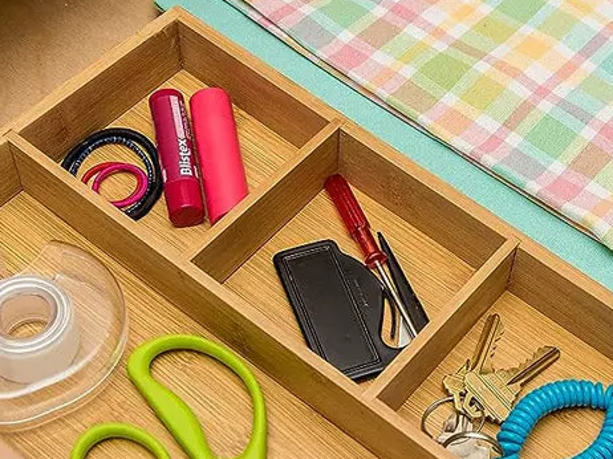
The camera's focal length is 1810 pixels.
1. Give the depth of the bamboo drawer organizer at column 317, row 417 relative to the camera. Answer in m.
About 0.842 m.
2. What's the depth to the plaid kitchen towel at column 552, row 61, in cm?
About 94.1 cm.
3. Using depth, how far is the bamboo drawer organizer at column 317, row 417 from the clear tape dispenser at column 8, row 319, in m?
About 0.150 m.
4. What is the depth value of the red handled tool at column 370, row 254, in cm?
About 88.3 cm.
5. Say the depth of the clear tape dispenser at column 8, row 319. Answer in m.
About 0.835 m.
